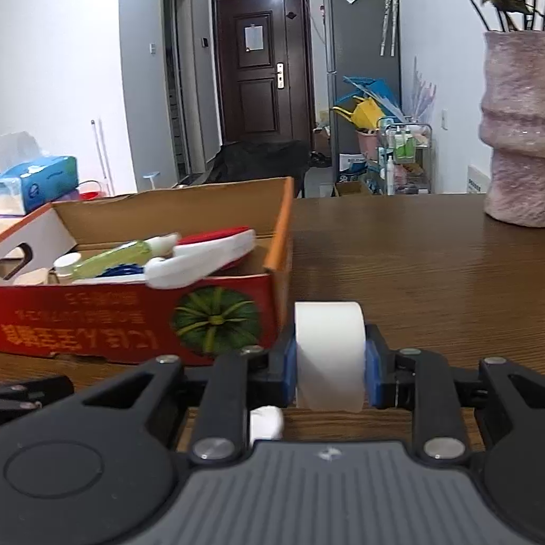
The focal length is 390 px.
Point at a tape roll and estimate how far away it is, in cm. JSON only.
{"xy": [328, 330], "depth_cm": 12.7}
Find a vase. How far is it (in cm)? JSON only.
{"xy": [530, 101], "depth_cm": 38.8}
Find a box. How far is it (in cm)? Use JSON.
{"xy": [120, 322], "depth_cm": 23.4}
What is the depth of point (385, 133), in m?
1.953
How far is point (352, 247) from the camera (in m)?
0.430
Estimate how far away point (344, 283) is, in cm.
35.7
